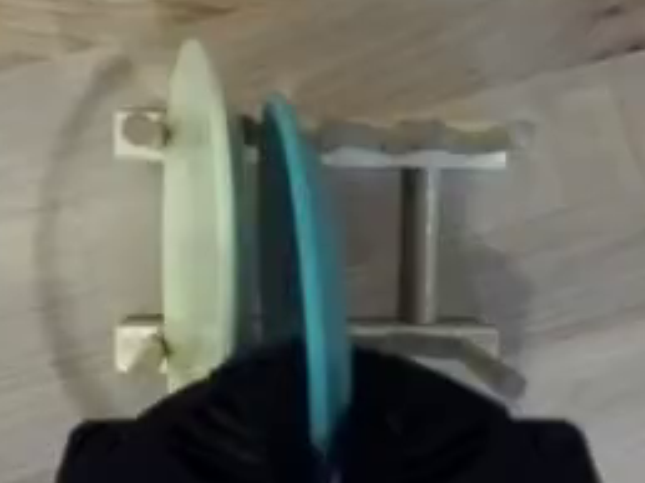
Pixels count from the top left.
The scene depth at the point at (354, 70) is 306 millimetres.
From the lens, the point at (429, 46) is about 308 millimetres away.
The distance from the camera to the point at (556, 163) is 315 millimetres.
Looking through the camera, the point at (227, 36) is about 301 millimetres away.
The point at (165, 272) has a depth from the camera of 297 millimetres.
In this image, the depth of the point at (372, 143) is roughly 303 millimetres.
